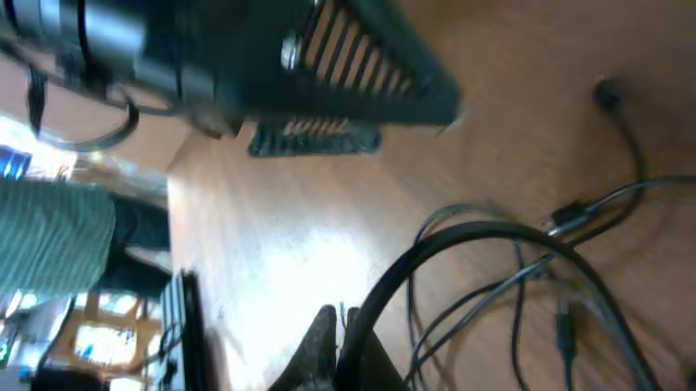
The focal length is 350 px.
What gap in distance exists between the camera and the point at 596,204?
0.635ft

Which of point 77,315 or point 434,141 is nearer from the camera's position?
point 434,141

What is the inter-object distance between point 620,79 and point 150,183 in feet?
8.093

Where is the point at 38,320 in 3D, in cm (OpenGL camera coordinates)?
(-127.3, -52.7, -145.3)

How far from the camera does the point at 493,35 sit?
28.2cm

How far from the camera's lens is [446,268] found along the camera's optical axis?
243 millimetres

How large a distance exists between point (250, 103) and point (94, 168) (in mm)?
2419

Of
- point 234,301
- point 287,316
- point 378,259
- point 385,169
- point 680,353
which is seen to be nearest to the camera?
point 680,353

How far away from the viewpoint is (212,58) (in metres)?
0.096

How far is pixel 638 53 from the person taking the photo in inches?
8.05

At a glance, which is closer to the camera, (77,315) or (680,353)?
(680,353)

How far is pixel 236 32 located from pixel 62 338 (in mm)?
1911

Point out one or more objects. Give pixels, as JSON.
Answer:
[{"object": "cables", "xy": [522, 287]}]

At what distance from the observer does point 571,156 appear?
211mm

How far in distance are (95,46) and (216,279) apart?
1.248ft

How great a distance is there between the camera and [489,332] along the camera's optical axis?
0.689 ft

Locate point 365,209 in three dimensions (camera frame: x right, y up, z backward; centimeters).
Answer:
(1.9, -1.3, -31.5)

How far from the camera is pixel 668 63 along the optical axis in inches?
7.60
